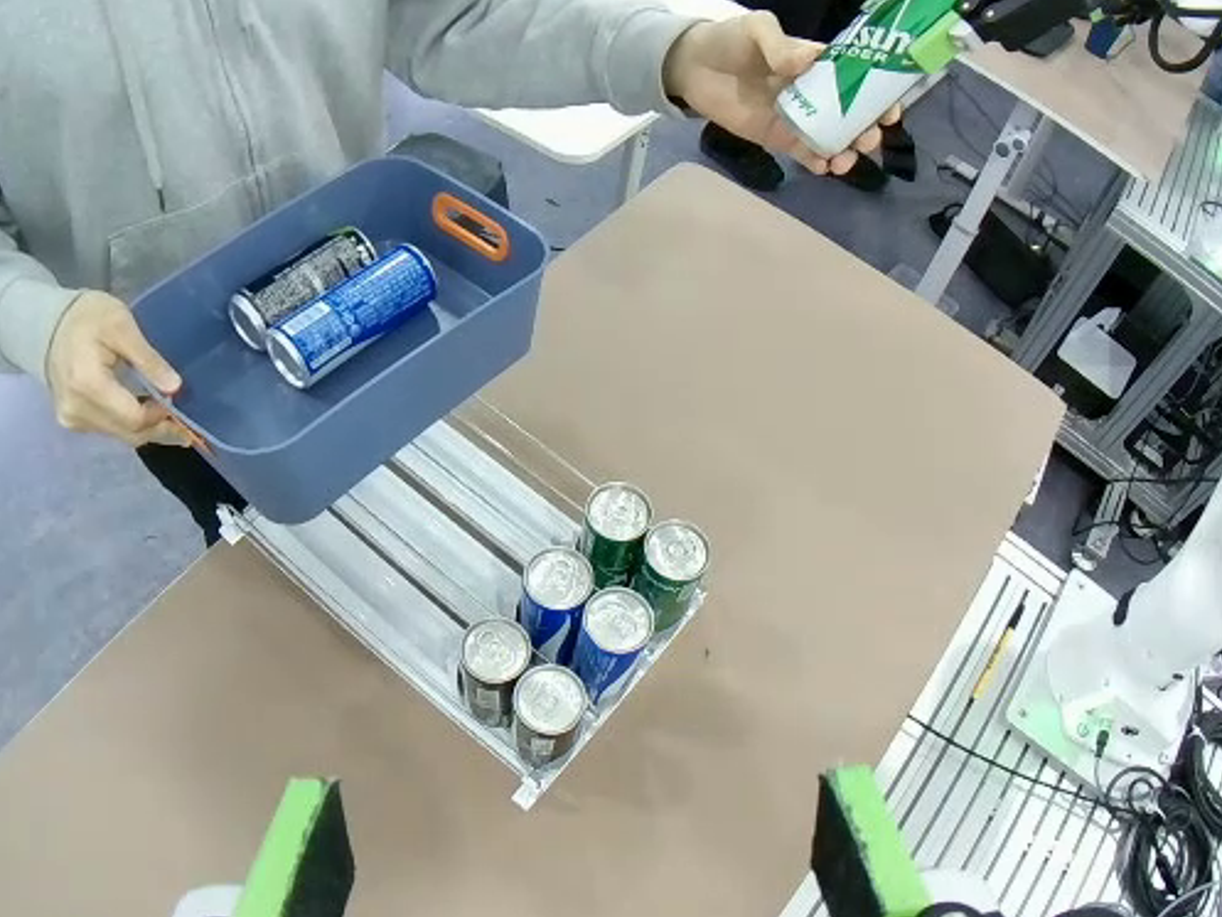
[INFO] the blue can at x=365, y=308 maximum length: 13.8 centimeters
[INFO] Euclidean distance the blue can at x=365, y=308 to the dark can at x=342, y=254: 6.0 centimeters
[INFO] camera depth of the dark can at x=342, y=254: 65.0 centimeters
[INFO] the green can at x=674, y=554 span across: 4.7 centimeters
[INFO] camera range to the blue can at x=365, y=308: 62.7 centimeters
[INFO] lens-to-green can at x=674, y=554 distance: 66.6 centimeters
